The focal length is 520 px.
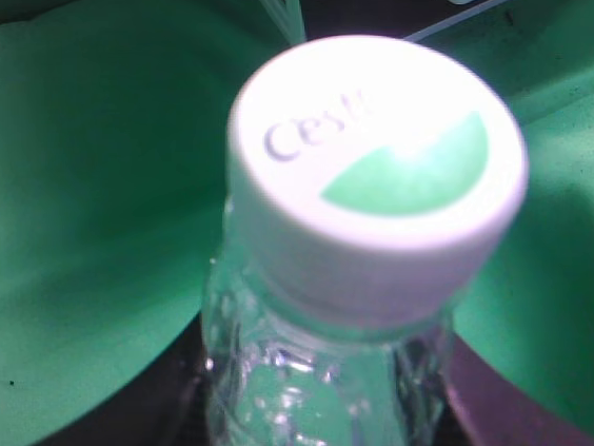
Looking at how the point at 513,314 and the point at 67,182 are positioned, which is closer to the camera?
the point at 513,314

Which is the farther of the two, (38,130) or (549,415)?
(38,130)

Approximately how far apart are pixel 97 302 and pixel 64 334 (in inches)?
1.21

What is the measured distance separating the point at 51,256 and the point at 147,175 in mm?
98

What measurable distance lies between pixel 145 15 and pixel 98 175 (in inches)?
7.73

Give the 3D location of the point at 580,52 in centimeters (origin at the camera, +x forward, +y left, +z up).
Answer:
(46.2, -25.9, 15.6)

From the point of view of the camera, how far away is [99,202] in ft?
1.442

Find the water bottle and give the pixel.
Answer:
[320, 382]

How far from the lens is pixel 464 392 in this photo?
0.258ft

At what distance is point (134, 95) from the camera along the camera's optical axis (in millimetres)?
490

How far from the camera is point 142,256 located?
1.359ft

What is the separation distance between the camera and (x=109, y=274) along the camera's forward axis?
0.410 m

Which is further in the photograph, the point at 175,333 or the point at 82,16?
the point at 82,16

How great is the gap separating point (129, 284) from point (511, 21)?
421mm

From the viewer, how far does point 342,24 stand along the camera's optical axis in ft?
1.460

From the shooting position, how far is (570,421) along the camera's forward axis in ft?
1.089

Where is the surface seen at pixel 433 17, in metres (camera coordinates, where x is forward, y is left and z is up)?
(0.477, -0.128, 0.193)

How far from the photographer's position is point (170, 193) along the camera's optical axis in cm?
43.8
